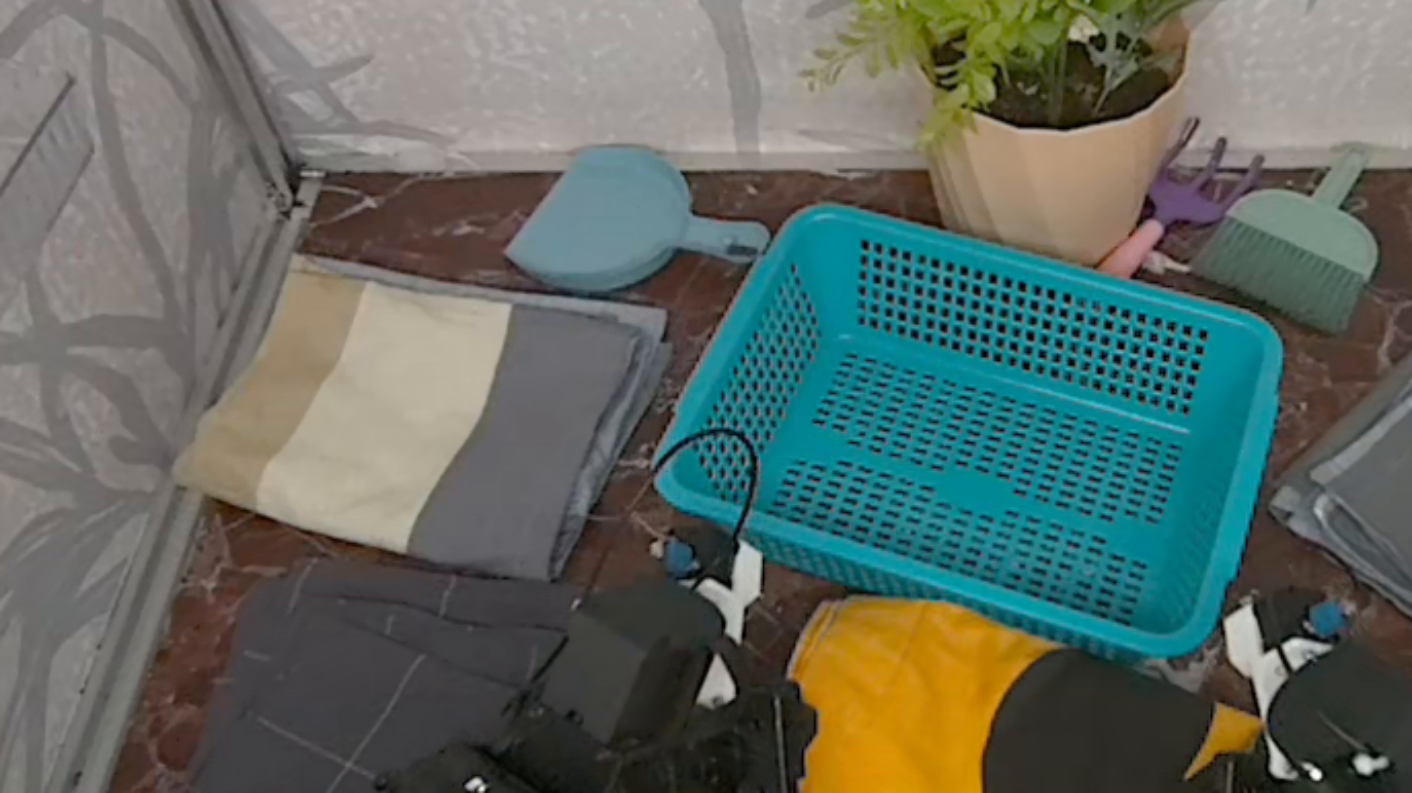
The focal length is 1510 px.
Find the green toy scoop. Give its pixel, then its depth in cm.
(1302, 251), 117.1 cm
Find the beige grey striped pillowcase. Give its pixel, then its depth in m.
(430, 418), 1.063 m
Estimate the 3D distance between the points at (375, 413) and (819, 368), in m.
0.309
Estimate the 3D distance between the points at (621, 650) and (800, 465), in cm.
40.6
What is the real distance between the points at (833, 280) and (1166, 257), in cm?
26.8
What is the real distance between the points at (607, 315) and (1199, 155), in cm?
49.8
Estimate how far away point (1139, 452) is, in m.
1.050
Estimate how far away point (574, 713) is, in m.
0.637
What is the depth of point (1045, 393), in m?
1.076
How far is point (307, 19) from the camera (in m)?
1.160
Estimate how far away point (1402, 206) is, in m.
1.213
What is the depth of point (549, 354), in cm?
108.5
